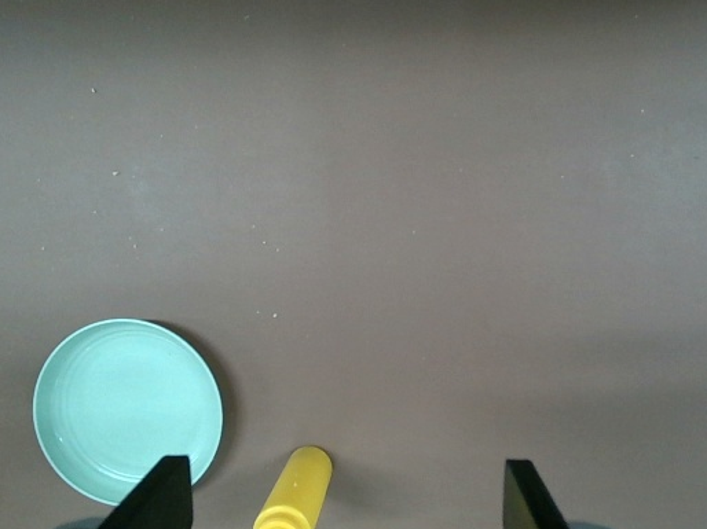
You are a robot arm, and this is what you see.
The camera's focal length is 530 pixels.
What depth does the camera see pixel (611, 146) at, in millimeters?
Along the camera's viewing axis, pixel (611, 146) is 519 millimeters out.
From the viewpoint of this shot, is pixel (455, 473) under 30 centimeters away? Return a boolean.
false
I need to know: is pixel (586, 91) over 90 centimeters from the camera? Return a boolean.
false
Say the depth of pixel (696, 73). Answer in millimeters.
The camera is separated from pixel (696, 73) by 508 millimeters.
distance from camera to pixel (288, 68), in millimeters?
Along the camera's viewing axis, pixel (288, 68) is 550 millimeters out.
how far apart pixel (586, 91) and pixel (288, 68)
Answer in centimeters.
Pixel (586, 91) and pixel (288, 68) sit about 30.2 centimeters from each other.
